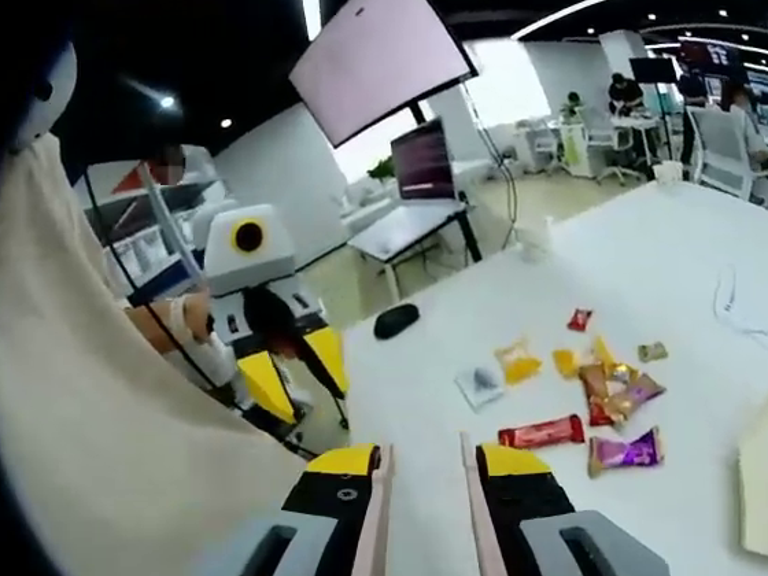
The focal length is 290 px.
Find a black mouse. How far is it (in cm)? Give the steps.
Pixel: (391, 321)
Opposite edges: (373, 331), (417, 309)
Size in the image = sqrt((417 - 373)**2 + (331 - 309)**2) = 49 px
Physical size ~ 9.8 cm
Depth = focal length * physical size / size in the image = 290 * 9.8 / 49 = 58.0 cm
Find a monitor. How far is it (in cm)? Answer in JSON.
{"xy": [421, 162], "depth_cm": 76.3}
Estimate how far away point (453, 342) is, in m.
0.483
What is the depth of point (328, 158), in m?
3.765
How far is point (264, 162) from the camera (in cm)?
354.3
